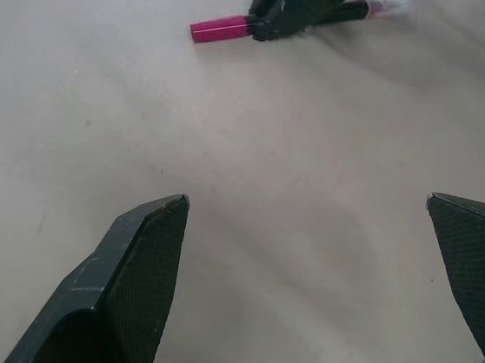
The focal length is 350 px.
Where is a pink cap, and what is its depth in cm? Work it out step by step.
Pixel: (220, 29)
Opposite edges: (190, 34), (248, 25)
Size in pixels = √((248 − 190)² + (34 − 25)²) = 59 px
Actual size ≈ 3.2 cm
Distance = focal length × actual size / size in pixels = 350 × 3.2 / 59 = 19.0 cm
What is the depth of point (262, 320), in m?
0.13
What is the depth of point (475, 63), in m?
0.21
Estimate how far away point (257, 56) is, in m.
0.18
